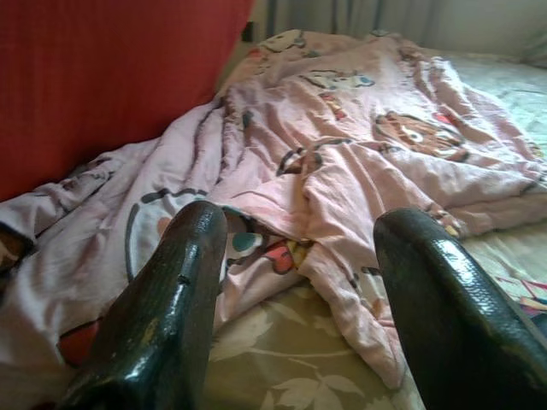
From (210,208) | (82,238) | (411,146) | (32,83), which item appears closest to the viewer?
(210,208)

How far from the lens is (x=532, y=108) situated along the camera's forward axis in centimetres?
96.8

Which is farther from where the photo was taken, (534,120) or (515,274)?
(534,120)

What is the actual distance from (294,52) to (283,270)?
0.920m

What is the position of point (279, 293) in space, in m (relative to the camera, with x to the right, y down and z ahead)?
(0.008, 0.107, 0.407)

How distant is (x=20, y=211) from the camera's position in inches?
14.24

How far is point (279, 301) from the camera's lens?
40.0 centimetres

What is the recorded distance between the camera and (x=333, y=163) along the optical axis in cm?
48.9

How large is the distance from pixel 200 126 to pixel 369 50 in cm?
75.3

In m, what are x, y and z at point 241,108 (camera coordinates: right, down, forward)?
(-0.069, -0.209, 0.747)

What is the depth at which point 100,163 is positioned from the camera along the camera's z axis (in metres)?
0.457

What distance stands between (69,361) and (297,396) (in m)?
0.230

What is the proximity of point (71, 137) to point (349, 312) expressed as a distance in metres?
0.392

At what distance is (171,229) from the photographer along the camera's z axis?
87 mm

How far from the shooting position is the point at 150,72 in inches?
19.24

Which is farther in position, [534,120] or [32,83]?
[534,120]

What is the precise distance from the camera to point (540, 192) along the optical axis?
54.2 centimetres

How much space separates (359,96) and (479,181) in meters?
0.457

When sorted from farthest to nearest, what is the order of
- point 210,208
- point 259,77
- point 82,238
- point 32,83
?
1. point 259,77
2. point 82,238
3. point 32,83
4. point 210,208

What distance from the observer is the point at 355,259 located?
0.399 m

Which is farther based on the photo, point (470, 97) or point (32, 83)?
point (470, 97)

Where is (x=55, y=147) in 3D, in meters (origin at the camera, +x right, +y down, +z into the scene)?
(-0.256, -0.067, 0.401)

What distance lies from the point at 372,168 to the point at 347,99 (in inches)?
17.14
